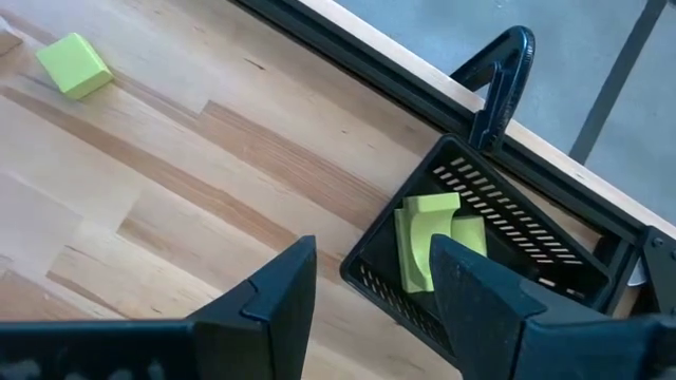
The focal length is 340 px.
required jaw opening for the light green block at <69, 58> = 3.1 cm
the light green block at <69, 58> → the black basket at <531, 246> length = 35.0 cm
